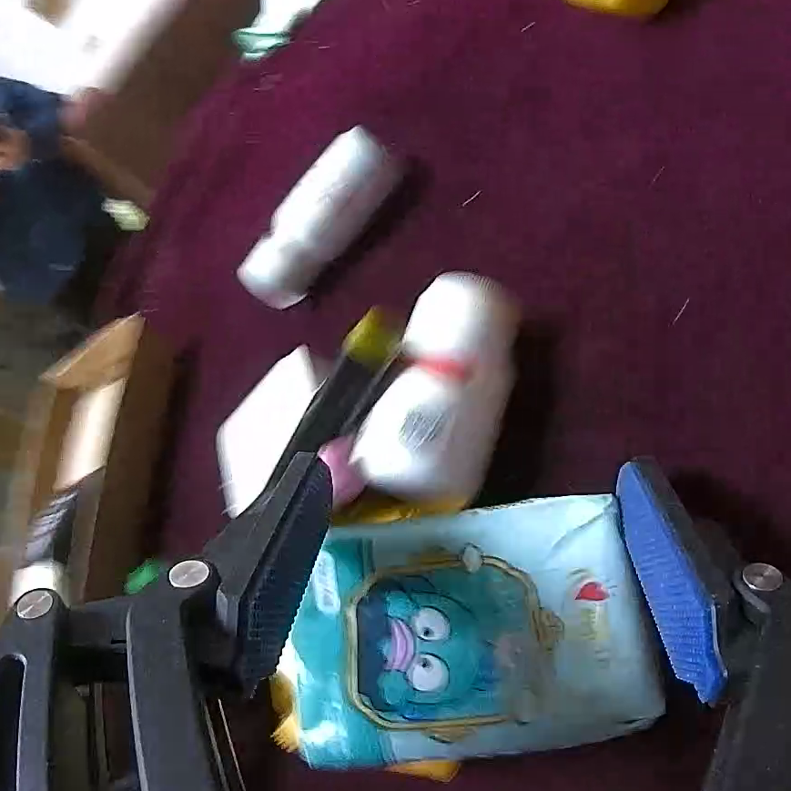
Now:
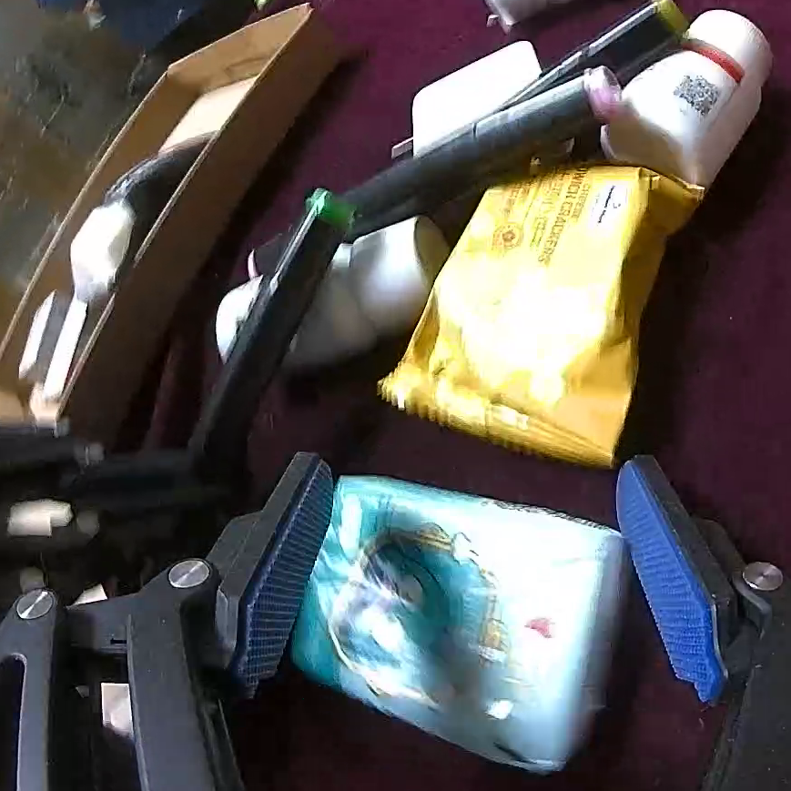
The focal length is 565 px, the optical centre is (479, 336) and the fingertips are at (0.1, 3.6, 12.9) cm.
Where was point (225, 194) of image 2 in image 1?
[129, 511]
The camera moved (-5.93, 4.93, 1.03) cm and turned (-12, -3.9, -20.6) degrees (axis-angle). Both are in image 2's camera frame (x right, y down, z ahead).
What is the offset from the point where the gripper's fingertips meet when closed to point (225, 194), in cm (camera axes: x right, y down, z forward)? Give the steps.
In image 1: (129, 511)
Lens distortion: too large to triangulate
Depth by eye ≈ 25.8 cm
Right of the camera ≈ -12.8 cm
Down from the camera ≈ -7.2 cm
From the fingertips = (right, down, depth) - fingertips = (-12.8, -7.2, 25.8) - (0.1, 3.6, 12.9) = (-12.9, -10.8, 12.9) cm
Would the fingertips close on that exact spot? no
